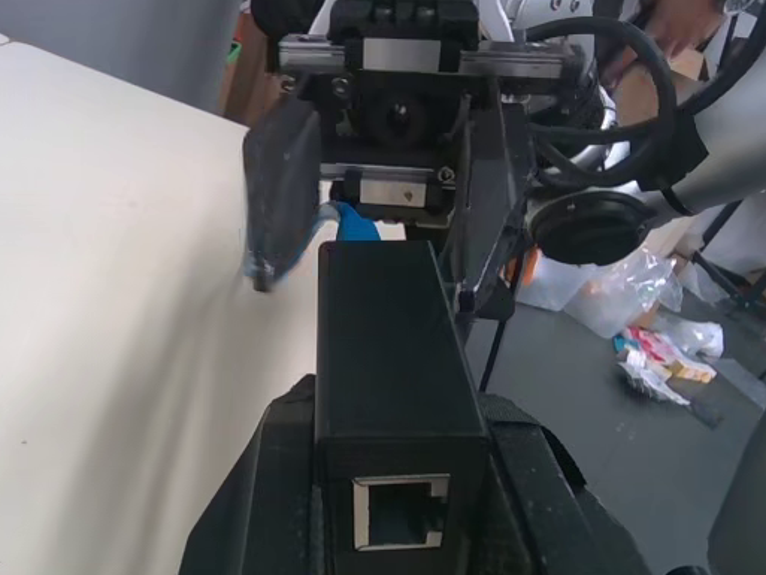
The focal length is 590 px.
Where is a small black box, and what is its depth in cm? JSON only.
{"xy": [400, 429], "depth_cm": 6.7}
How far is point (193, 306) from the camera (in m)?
0.31
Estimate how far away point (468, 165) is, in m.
0.14
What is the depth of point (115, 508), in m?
0.20
